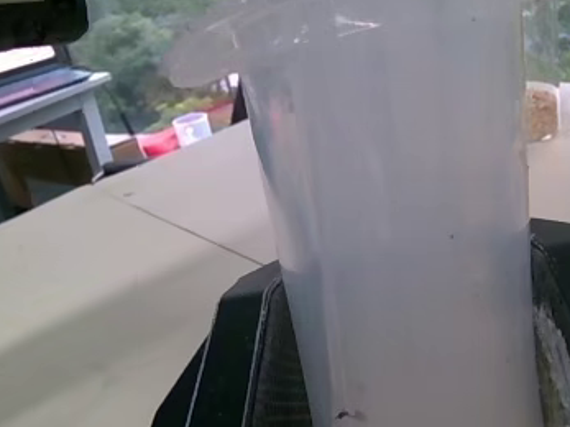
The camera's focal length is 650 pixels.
| spatial distance the surface at (x=398, y=5) to the surface at (x=477, y=76) | 1.2 cm |
| spatial distance the surface at (x=454, y=348) to the surface at (x=487, y=352) | 0.4 cm |
| spatial distance the surface at (x=468, y=143) to the surface at (x=92, y=327) | 35.4 cm |
| the surface at (x=381, y=66) camera range | 6.9 cm |
